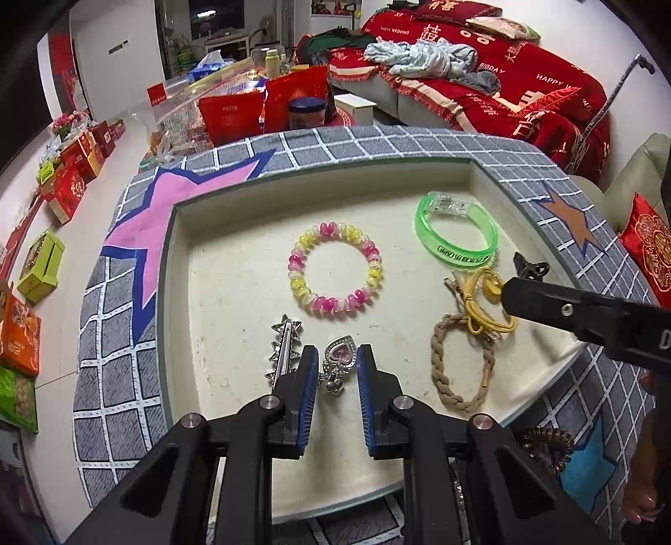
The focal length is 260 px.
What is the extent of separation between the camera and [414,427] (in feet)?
0.21

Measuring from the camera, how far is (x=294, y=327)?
148 millimetres

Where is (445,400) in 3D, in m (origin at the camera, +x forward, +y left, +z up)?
(0.129, -0.061, -0.065)

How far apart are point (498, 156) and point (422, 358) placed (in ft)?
1.20

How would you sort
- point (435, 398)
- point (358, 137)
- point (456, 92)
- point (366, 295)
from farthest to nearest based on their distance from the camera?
point (456, 92), point (358, 137), point (366, 295), point (435, 398)

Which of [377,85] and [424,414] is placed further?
[377,85]

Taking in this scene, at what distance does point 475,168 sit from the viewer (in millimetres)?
225

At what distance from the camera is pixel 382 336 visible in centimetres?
15.1

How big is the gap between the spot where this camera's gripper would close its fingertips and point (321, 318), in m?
0.03

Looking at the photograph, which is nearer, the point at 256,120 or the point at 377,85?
the point at 256,120

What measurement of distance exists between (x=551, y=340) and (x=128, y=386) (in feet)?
1.03

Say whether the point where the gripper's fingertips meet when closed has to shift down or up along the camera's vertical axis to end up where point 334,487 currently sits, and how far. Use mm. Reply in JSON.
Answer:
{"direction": "down", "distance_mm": 70}

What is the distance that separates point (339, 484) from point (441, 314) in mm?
121

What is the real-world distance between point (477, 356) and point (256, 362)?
0.14 m

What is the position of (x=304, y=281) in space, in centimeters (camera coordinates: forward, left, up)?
(16.1, 2.1, 0.3)

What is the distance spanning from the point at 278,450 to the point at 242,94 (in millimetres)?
627

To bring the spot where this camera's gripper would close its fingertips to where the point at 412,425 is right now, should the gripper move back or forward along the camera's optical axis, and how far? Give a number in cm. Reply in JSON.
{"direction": "back", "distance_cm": 6.4}

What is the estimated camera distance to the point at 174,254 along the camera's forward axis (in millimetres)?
156

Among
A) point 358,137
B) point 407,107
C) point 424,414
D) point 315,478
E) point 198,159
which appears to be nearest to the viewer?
point 424,414

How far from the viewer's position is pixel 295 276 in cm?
16.1

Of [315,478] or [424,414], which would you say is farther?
[315,478]

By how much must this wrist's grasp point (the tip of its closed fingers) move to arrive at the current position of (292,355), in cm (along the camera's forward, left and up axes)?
(1.0, 2.6, -0.4)

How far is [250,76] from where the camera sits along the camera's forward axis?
2.024 ft

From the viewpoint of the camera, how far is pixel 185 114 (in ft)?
1.45

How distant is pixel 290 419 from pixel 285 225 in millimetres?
155

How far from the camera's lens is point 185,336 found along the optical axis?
0.466ft

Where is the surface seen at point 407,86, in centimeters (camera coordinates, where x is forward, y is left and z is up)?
(105.1, -36.9, 108.0)
